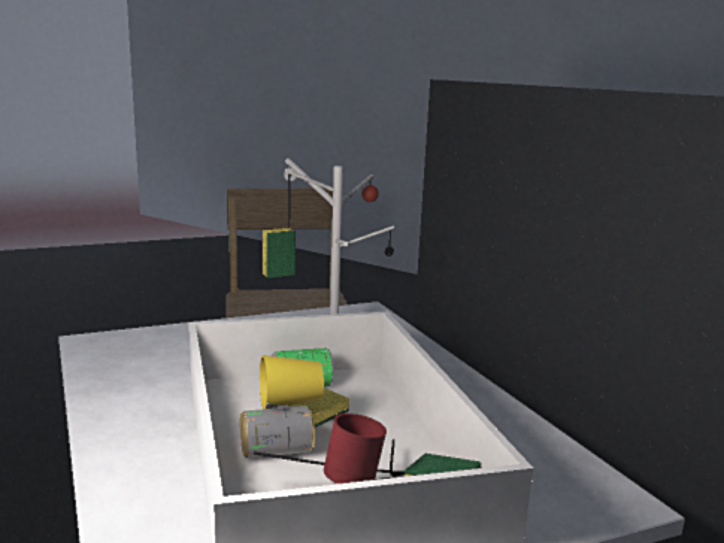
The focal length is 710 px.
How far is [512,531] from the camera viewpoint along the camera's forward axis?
920mm

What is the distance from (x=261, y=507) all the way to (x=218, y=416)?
17.40 inches

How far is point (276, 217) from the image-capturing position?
261.6 centimetres

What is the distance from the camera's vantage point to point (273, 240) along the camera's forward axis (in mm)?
1421

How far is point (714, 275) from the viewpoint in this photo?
1088 millimetres

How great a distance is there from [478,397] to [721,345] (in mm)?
436

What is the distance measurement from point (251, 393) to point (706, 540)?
0.798 m

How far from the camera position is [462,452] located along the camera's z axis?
1085 millimetres

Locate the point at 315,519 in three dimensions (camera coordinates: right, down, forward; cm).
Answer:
(-5.5, 29.6, 83.4)

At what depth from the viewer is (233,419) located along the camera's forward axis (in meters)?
1.221

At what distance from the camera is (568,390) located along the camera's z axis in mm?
1405

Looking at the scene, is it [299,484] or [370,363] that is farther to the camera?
[370,363]

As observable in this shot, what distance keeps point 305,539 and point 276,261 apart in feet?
2.288

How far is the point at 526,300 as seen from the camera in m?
1.504

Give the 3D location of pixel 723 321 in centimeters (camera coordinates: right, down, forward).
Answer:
(53.3, 7.5, 107.9)

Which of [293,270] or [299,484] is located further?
[293,270]

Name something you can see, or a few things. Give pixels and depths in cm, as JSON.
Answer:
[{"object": "mug", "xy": [354, 449], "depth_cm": 94.0}, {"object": "cup", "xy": [290, 381], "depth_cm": 111.8}, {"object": "sponge", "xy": [278, 252], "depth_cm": 143.3}, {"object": "can", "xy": [276, 431], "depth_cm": 107.9}]
